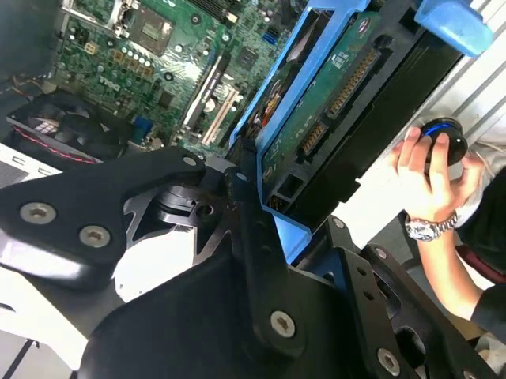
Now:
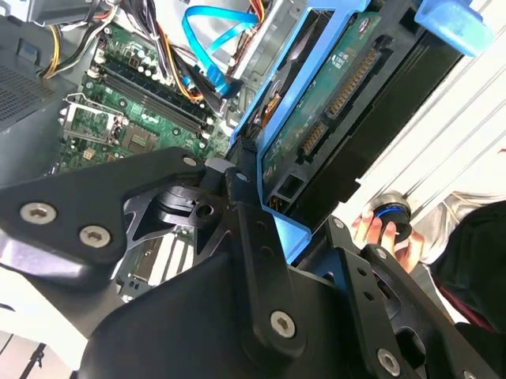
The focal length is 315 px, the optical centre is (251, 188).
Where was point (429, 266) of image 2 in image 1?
[456, 230]
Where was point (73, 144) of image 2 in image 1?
[72, 34]
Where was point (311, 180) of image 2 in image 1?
moved
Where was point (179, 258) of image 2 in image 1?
hidden
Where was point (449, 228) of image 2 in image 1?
[483, 183]
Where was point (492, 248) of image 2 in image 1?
out of view
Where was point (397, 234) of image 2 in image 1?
[448, 154]
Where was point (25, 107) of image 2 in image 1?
out of view
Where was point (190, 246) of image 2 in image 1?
hidden
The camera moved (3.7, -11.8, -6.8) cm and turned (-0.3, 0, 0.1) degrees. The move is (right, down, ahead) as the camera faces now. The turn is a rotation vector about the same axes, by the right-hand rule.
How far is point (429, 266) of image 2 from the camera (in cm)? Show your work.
Same point in image 1: (456, 230)
Lens distortion: small
With the camera's turn undone = (456, 230) rotated by (0.3, 0, -0.1) degrees = (456, 228)
Disparity in y = 228 - 266 = -38 px
Pixels from centre = 228 - 188 = 40 px
Depth = (focal length × move down - pixels from centre × move ahead) / disparity = (315 × (-11.8) - 40 × (-6.8)) / (-38) = (-3717 - (-272)) / (-38) = -3445 / (-38) = 90.7 cm
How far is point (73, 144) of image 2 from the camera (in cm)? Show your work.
Same point in image 1: (72, 34)
Lens distortion: small
With the camera's turn undone = (72, 34) rotated by (0.3, 0, -0.1) degrees = (71, 32)
Disparity in y = 32 - 144 = -112 px
Pixels from centre = 32 - 188 = -156 px
Depth = (focal length × move down - pixels from centre × move ahead) / disparity = (315 × (-11.8) - (-156) × (-6.8)) / (-112) = (-3717 - 1060.8) / (-112) = -4777.8 / (-112) = 42.7 cm
